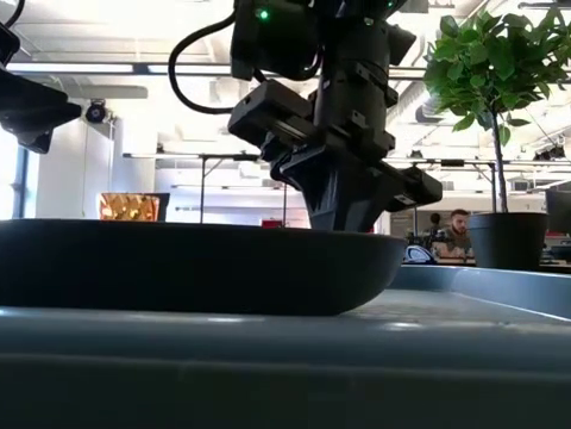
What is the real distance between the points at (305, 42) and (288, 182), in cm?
12.1
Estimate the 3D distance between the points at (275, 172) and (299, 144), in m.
0.07
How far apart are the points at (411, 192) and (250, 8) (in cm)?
20.0
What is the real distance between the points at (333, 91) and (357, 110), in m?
0.03
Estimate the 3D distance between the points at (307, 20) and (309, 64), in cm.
3.5
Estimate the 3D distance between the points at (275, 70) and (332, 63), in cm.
4.8
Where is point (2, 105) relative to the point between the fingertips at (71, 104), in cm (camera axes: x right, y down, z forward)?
-4.7, 0.9, -2.8
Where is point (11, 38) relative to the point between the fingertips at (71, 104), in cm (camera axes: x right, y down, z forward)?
-7.8, -7.6, 3.0
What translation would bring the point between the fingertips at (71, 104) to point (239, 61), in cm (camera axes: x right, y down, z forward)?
16.4, -2.2, -4.9
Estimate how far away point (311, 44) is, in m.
0.30
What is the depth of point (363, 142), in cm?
30.1
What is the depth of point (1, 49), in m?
0.40
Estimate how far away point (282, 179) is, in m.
0.36
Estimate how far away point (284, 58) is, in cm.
31.3
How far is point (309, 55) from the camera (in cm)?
31.9
